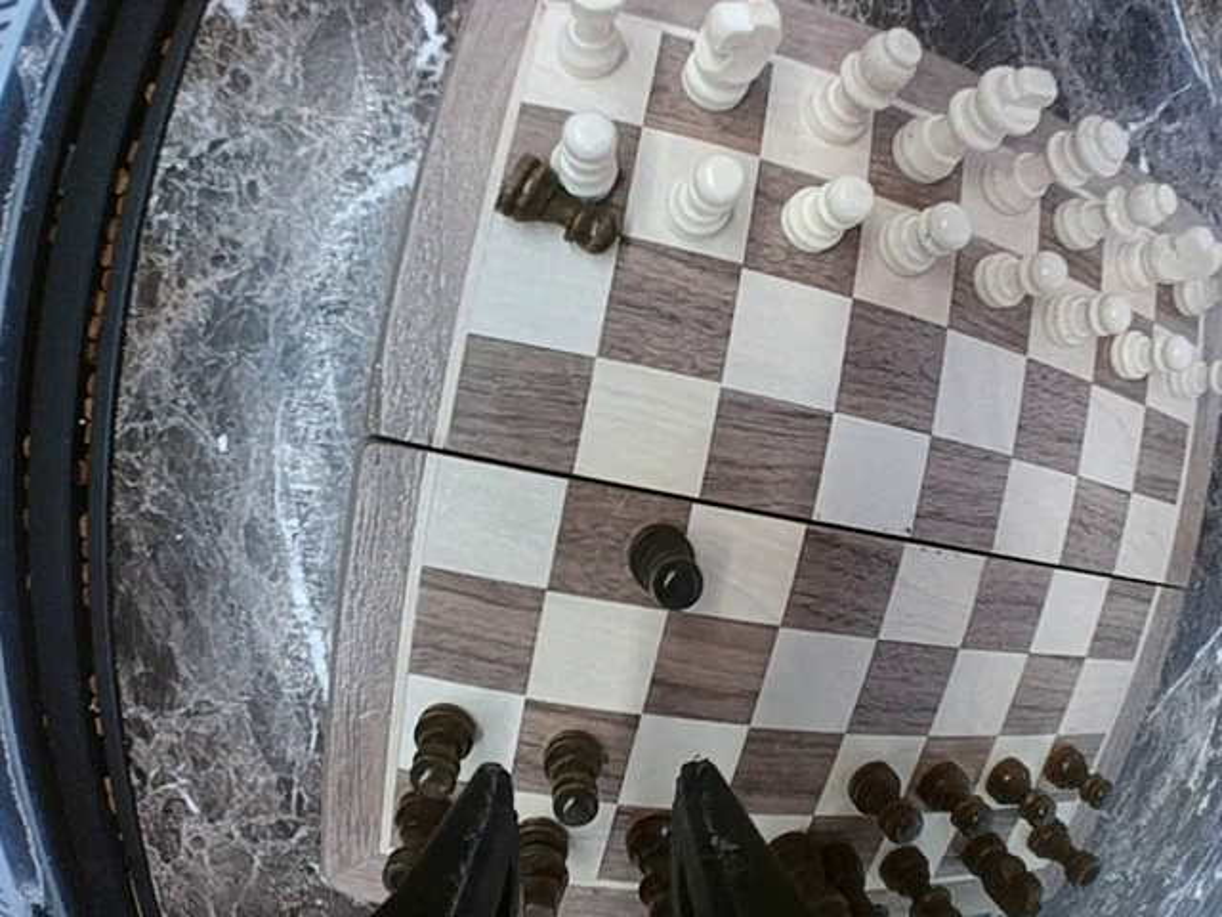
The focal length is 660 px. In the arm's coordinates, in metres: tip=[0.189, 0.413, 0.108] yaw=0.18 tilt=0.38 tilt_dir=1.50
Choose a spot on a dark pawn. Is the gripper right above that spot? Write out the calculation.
Dark pawn: at (875, 797)
Spot straight below the gripper: (571, 649)
Error right in the image ≈ 0.085 m
Error up in the image ≈ -0.051 m
Image right, in the arm's axes = (cos(yaw), sin(yaw)) = (cos(0.18), sin(0.18)) = (0.984, 0.179)
Image up, in the arm's axes = (-sin(yaw), cos(yaw)) = (-0.179, 0.984)
Move = error right × image right + error up × image up = 0.085 × (0.984, 0.179) + (-0.051) × (-0.179, 0.984) = (0.093, -0.035) m
New position = tip + move = (0.189, 0.413) + (0.093, -0.035) = (0.282, 0.378) m
Distance to move = √(0.093² + (-0.035)²) = 0.099 m
Lined up (within 0.02 m)? 0.099 ≥ 0.02, so no
